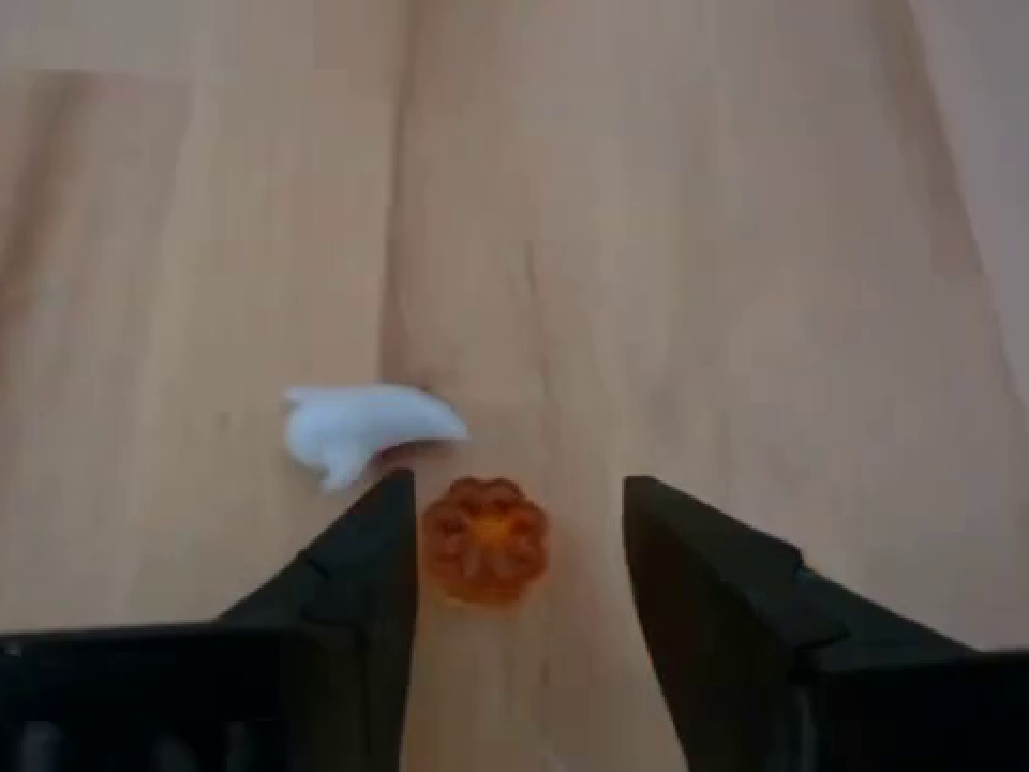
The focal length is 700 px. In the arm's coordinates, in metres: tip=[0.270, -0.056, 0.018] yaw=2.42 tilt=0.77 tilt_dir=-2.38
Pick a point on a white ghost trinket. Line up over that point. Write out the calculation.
White ghost trinket: at (361, 429)
Where the gripper would land: (535, 539)
Error right in the image ≈ -0.033 m
Error up in the image ≈ 0.019 m
Image right, in the arm's axes = (cos(yaw), sin(yaw)) = (cos(2.42), sin(2.42)) = (-0.751, 0.661)
Image up, in the arm's axes = (-sin(yaw), cos(yaw)) = (-0.661, -0.751)
Move = error right × image right + error up × image up = -0.033 × (-0.751, 0.661) + 0.019 × (-0.661, -0.751) = (0.012, -0.036) m
New position = tip + move = (0.270, -0.056) + (0.012, -0.036) = (0.282, -0.092) m
Distance to move = √(0.012² + (-0.036)²) = 0.038 m
Lined up before moving (within 0.02 m)? 0.038 ≥ 0.02, so no
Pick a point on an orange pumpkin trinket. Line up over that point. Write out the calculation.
Orange pumpkin trinket: at (485, 543)
Where the gripper would land: (535, 539)
Error right in the image ≈ -0.010 m
Error up in the image ≈ -0.001 m
Image right, in the arm's axes = (cos(yaw), sin(yaw)) = (cos(2.42), sin(2.42)) = (-0.751, 0.661)
Image up, in the arm's axes = (-sin(yaw), cos(yaw)) = (-0.661, -0.751)
Move = error right × image right + error up × image up = -0.010 × (-0.751, 0.661) + (-0.001) × (-0.661, -0.751) = (0.008, -0.006) m
New position = tip + move = (0.270, -0.056) + (0.008, -0.006) = (0.278, -0.062) m
Distance to move = √(0.008² + (-0.006)²) = 0.010 m
Lined up before moving (within 0.02 m)? 0.010 < 0.02, so yes
